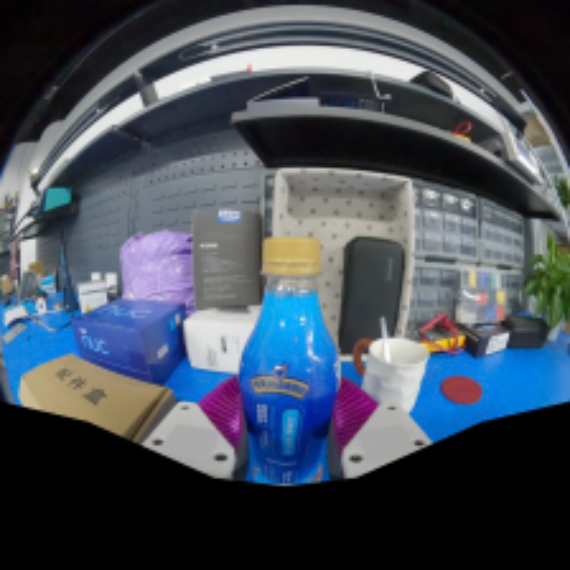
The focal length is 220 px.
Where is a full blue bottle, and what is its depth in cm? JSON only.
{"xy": [288, 370], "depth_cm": 9.0}
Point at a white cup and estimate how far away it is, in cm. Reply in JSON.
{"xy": [395, 372], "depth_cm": 21.4}
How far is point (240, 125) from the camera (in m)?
0.322
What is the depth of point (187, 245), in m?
0.440
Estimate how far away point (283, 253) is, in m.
0.096
